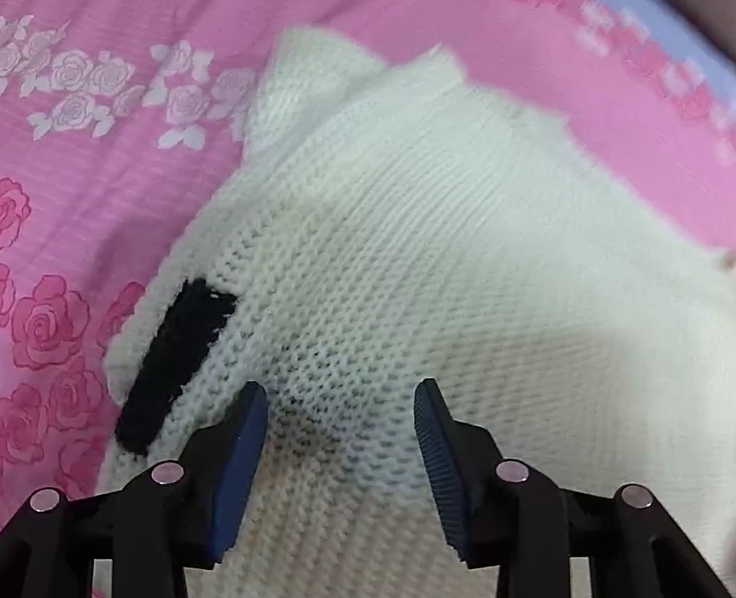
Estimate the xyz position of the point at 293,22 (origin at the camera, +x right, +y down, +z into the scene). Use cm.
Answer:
(-3.8, -14.8, 19.5)

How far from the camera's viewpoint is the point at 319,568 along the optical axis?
0.334ft

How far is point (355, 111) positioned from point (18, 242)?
0.483 feet

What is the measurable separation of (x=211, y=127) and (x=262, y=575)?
0.558 feet

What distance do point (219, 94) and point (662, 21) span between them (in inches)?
21.11

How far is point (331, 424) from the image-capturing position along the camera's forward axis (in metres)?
0.12

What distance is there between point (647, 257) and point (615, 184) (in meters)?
0.05

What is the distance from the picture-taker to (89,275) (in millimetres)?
140

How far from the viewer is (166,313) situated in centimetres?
11.1

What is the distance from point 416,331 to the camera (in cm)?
13.3

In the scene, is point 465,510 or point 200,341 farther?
point 200,341

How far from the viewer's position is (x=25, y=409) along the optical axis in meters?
0.12

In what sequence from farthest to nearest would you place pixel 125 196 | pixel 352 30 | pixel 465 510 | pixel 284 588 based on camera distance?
pixel 352 30 → pixel 125 196 → pixel 284 588 → pixel 465 510

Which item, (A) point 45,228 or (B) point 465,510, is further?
(A) point 45,228

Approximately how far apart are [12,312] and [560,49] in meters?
0.36

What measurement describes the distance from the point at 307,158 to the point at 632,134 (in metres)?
0.26

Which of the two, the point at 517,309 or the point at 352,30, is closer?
the point at 517,309

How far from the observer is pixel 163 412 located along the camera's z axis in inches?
3.99

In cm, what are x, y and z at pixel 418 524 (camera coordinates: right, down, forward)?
(1.5, 6.4, 11.1)

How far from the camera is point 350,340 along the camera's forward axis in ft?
0.41

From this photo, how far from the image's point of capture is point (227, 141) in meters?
0.17

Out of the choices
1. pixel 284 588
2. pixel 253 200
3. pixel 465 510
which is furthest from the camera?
pixel 253 200

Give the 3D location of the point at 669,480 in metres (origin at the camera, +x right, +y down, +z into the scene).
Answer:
(0.145, 0.088, 0.155)
